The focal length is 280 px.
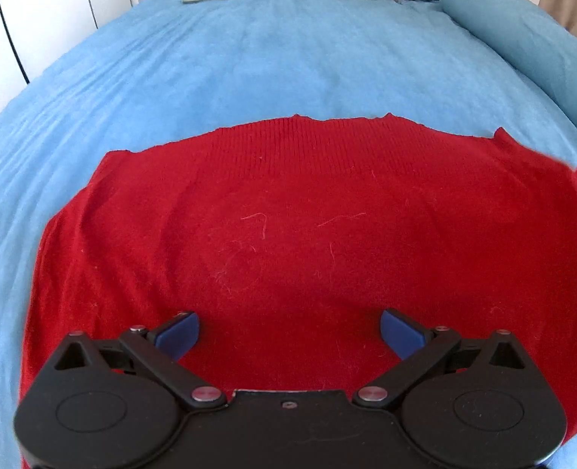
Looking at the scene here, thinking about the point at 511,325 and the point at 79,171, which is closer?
the point at 511,325

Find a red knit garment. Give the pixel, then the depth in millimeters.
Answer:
(300, 221), 153 millimeters

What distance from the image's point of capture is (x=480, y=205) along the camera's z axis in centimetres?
16.2

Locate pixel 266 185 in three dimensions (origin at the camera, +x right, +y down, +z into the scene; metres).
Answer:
(-0.013, -0.030, 0.170)

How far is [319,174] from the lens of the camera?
0.573 feet

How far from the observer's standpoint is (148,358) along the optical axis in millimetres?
72

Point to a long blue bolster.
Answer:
[526, 54]

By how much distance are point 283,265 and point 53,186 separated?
217mm

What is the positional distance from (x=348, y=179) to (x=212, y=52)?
28.9 centimetres

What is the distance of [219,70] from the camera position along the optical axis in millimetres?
272

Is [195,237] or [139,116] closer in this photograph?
[195,237]

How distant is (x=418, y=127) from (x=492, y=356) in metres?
0.19

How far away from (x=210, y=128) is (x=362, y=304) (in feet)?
0.56

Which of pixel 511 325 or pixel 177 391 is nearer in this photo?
pixel 177 391

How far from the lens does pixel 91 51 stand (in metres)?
0.40

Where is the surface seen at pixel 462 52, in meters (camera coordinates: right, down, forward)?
(0.310, -0.334, 0.355)

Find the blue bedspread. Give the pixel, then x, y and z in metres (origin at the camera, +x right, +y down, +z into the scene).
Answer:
[254, 62], at (-0.039, -0.199, 0.280)

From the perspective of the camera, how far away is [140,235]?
0.15 metres

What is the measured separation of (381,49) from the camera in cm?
32.1

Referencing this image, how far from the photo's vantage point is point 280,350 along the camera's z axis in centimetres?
12.4
